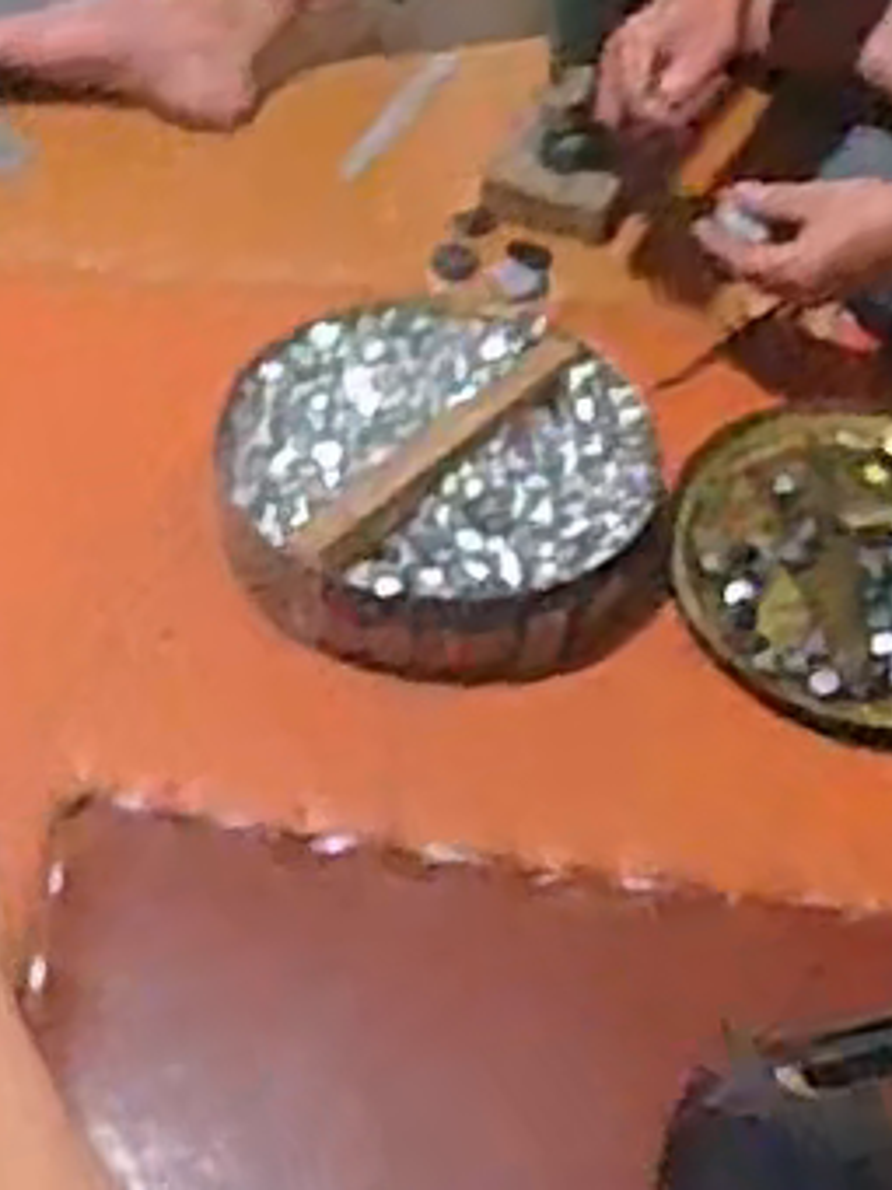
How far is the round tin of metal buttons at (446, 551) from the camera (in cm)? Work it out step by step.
Opposite edges: (215, 488), (665, 488)
Physical size ≈ 26.9 cm
Apparent size = 665 - 215 = 450 px
Focal length ≈ 2040 px
Distance from the camera = focal length · physical size / apparent size = 2040 · 26.9 / 450 = 121.9 cm
